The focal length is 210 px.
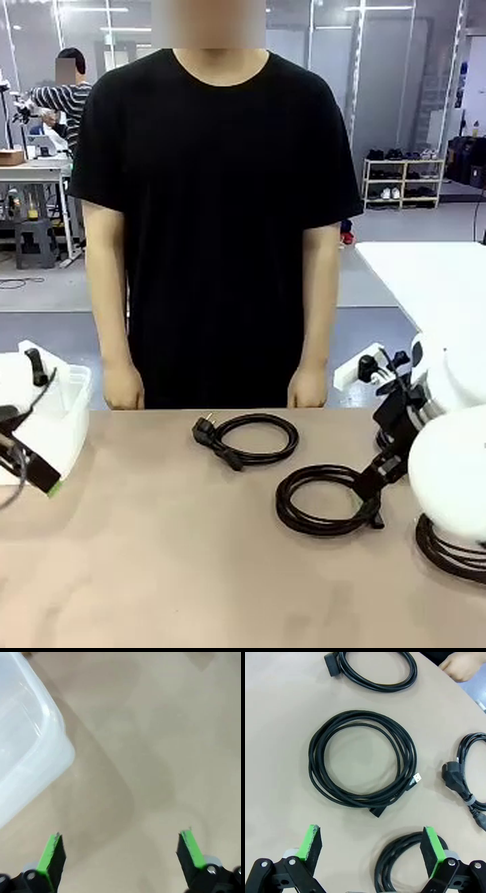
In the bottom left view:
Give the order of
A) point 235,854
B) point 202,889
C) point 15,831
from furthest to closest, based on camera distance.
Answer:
point 15,831 > point 235,854 > point 202,889

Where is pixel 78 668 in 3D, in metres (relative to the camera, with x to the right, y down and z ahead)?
(-0.067, -0.166, 0.295)

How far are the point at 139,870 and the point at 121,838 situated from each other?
0.160 ft

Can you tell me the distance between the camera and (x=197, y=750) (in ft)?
0.83

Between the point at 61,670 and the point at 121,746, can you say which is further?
the point at 61,670

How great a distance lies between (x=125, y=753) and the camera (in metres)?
0.27

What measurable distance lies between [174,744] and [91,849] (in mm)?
174

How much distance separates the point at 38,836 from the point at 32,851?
1.02 inches

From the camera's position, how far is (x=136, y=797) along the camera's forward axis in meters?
0.26

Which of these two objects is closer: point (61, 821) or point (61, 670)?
point (61, 821)

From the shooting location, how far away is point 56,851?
0.12 meters

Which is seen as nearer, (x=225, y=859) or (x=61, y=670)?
(x=225, y=859)

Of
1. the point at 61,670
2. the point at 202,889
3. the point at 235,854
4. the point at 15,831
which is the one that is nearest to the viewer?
the point at 202,889

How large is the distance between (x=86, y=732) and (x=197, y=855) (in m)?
0.22

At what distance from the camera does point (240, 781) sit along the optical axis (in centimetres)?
24.0

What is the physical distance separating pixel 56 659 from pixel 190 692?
22.7cm

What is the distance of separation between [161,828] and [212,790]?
82 millimetres

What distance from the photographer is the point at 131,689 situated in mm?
277

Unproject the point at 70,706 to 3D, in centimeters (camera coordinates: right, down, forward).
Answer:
(-7.4, -9.8, 28.6)

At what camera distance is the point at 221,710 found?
0.26m

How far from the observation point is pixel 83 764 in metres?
0.27

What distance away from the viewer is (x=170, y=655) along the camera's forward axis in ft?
0.91

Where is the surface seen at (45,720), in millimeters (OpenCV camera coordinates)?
(-64, -44, 162)
